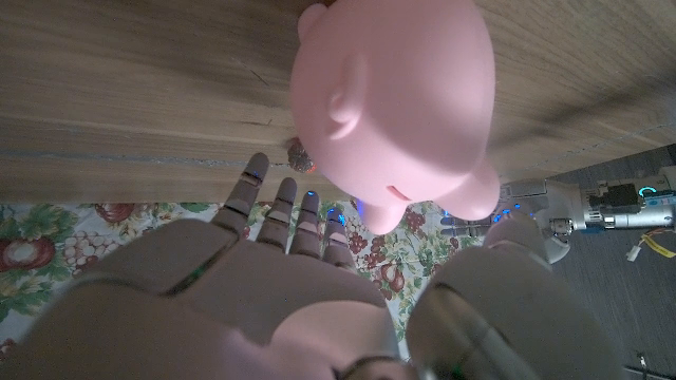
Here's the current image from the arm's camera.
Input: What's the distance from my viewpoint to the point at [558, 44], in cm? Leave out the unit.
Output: 19.8
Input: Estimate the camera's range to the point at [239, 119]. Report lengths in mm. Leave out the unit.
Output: 251
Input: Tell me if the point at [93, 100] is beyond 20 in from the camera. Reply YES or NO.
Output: NO.
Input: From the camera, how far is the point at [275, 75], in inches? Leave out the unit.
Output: 7.7
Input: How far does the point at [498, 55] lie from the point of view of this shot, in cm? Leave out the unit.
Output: 20.3
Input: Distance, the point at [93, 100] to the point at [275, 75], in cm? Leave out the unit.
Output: 15.8
